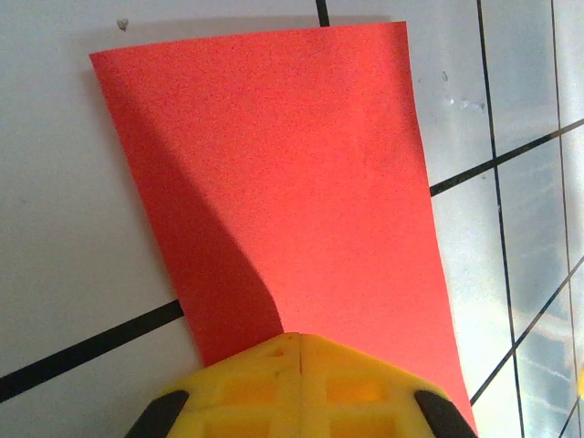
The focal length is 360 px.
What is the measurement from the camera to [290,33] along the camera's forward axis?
0.09 metres

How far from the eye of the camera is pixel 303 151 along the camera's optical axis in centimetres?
9.4

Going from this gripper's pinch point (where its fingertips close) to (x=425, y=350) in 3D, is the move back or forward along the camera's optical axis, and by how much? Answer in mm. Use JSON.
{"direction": "forward", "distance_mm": 43}

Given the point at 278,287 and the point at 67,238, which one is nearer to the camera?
the point at 67,238

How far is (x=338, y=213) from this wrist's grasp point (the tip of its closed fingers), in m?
0.04

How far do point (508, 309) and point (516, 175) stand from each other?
2.75 inches

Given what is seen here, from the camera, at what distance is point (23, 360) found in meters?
0.06

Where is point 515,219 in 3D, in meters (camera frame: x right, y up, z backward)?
(0.118, 0.001, -0.188)

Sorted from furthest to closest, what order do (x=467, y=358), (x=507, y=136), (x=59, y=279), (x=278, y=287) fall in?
(x=507, y=136) > (x=467, y=358) > (x=278, y=287) > (x=59, y=279)

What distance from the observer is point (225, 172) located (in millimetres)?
81

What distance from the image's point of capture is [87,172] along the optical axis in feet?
0.21

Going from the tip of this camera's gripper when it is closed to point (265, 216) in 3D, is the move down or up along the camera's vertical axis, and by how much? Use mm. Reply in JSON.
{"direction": "up", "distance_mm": 35}

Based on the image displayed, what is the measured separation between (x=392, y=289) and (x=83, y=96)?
0.10m

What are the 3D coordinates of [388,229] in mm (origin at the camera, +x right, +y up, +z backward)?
(32, -3, -120)

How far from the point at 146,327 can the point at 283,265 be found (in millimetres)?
35

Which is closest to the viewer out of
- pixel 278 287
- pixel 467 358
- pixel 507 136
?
pixel 278 287

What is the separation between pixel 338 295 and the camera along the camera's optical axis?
4.17 inches

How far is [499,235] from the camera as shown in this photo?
176mm

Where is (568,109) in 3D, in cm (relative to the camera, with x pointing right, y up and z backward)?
(18.7, 7.4, -23.9)

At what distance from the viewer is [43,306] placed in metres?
0.06

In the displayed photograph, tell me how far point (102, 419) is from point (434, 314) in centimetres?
11.7

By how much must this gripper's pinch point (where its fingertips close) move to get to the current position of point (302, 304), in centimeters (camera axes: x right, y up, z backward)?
(0.2, 1.2, -0.3)

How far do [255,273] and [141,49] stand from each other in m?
0.05

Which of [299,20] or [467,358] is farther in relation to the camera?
[467,358]

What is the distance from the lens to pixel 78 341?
0.213 feet

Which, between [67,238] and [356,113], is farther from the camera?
[356,113]

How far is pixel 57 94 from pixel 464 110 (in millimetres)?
147
